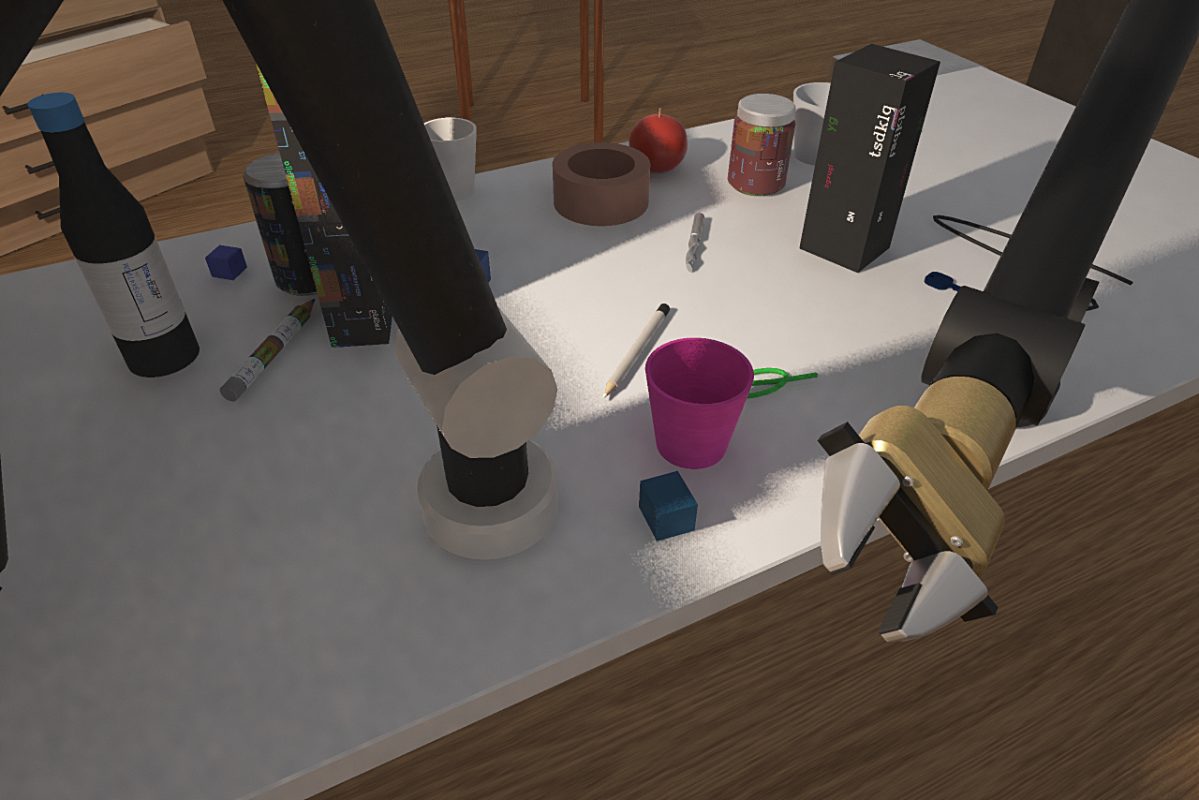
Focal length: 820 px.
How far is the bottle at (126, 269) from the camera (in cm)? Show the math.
Real size ≈ 23.3 cm
Edge pixels: (43, 94), (175, 371)
Apparent size = √((175 − 43)² + (371 − 94)²) = 307 px
Distance = focal length × real size / apparent size = 820 × 23.3 / 307 = 62.2 cm
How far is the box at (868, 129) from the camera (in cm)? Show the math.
Real size ≈ 20.5 cm
Edge pixels: (832, 262), (891, 48)
Apparent size = √((891 − 832)² + (262 − 48)²) = 222 px
Distance = focal length × real size / apparent size = 820 × 20.5 / 222 = 75.7 cm
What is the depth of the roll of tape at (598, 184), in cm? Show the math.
Real size ≈ 10.5 cm
Edge pixels: (553, 184), (648, 184)
Apparent size = 648 − 553 = 95 px
Distance = focal length × real size / apparent size = 820 × 10.5 / 95 = 90.6 cm
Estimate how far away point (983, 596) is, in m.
0.35
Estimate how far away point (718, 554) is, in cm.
57.3
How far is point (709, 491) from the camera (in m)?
0.62
